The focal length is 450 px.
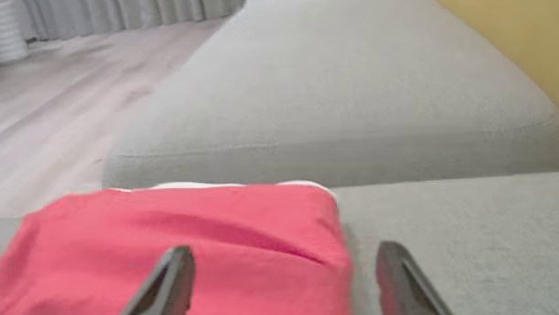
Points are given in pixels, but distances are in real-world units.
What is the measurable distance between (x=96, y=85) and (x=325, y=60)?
5.858ft

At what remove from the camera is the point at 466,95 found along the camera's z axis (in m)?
0.532

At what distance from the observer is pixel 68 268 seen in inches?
6.94

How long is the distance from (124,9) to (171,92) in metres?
3.238

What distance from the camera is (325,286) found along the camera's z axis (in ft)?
0.534

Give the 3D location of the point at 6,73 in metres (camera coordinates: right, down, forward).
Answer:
(-1.639, -0.503, 2.796)

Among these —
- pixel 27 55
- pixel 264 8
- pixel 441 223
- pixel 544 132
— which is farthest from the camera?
pixel 27 55

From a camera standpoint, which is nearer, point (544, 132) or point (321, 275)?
point (321, 275)

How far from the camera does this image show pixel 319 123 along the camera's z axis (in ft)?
1.708

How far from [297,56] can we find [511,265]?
0.540 m

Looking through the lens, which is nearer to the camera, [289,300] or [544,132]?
[289,300]

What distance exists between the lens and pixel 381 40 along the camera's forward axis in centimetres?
75.4

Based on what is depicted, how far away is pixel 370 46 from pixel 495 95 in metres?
0.245

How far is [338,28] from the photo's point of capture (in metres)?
0.856

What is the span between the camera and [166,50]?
2.727 metres

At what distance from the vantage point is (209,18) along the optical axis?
354.9 centimetres

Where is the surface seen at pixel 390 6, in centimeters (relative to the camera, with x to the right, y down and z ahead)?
(23.7, -31.8, 102.0)
